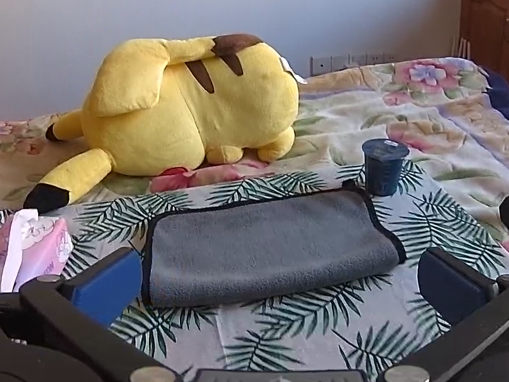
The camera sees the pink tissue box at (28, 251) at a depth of 414mm.
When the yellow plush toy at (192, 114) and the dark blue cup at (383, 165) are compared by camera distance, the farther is the yellow plush toy.
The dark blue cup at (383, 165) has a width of 57mm.
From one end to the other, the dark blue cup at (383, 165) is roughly 84mm.
